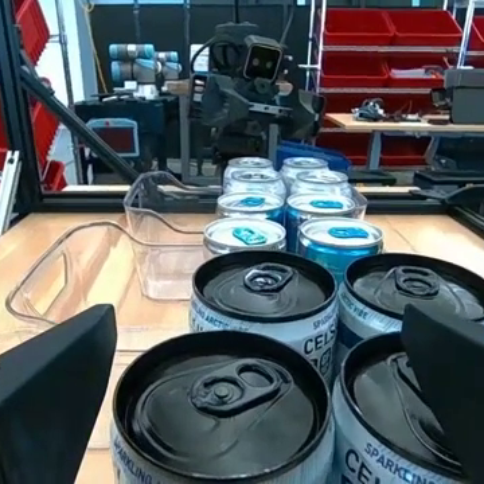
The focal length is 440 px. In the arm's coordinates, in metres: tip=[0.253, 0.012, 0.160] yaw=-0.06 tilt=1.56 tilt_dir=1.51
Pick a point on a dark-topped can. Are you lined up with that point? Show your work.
Dark-topped can: pixel (223, 418)
Going straight down, the gripper lands at: (259, 395)
Gap right in the image ≈ -0.010 m
Gap up in the image ≈ -0.007 m
Image right, in the arm's axes = (cos(yaw), sin(yaw)) = (cos(-0.06), sin(-0.06)) = (0.998, -0.060)
Image up, in the arm's axes = (-sin(yaw), cos(yaw)) = (0.060, 0.998)
Move = gap right × image right + gap up × image up = -0.010 × (0.998, -0.060) + (-0.007) × (0.060, 0.998) = (-0.010, -0.006) m
Target = tip + move = (0.253, 0.012) + (-0.010, -0.006) = (0.243, 0.006) m
Distance to move = √((-0.010)² + (-0.006)²) = 0.012 m
Lined up (within 0.02 m)? 0.012 < 0.02, so yes
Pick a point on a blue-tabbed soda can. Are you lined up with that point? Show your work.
Blue-tabbed soda can: pixel (311, 206)
Going straight down, the gripper lands at: (259, 395)
Gap right in the image ≈ 0.058 m
Gap up in the image ≈ 0.226 m
Image right, in the arm's axes = (cos(yaw), sin(yaw)) = (cos(-0.06), sin(-0.06)) = (0.998, -0.060)
Image up, in the arm's axes = (-sin(yaw), cos(yaw)) = (0.060, 0.998)
Move = gap right × image right + gap up × image up = 0.058 × (0.998, -0.060) + 0.226 × (0.060, 0.998) = (0.071, 0.222) m
Target = tip + move = (0.253, 0.012) + (0.071, 0.222) = (0.324, 0.234) m
Distance to move = √(0.071² + 0.222²) = 0.233 m
Lined up (within 0.02 m)? 0.233 ≥ 0.02, so no
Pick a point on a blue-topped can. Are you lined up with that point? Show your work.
Blue-topped can: pixel (260, 206)
Going straight down, the gripper lands at: (259, 395)
Gap right in the image ≈ 0.019 m
Gap up in the image ≈ 0.229 m
Image right, in the arm's axes = (cos(yaw), sin(yaw)) = (cos(-0.06), sin(-0.06)) = (0.998, -0.060)
Image up, in the arm's axes = (-sin(yaw), cos(yaw)) = (0.060, 0.998)
Move = gap right × image right + gap up × image up = 0.019 × (0.998, -0.060) + 0.229 × (0.060, 0.998) = (0.033, 0.227) m
Target = tip + move = (0.253, 0.012) + (0.033, 0.227) = (0.286, 0.239) m
Distance to move = √(0.033² + 0.227²) = 0.229 m
Lined up (within 0.02 m)? 0.229 ≥ 0.02, so no
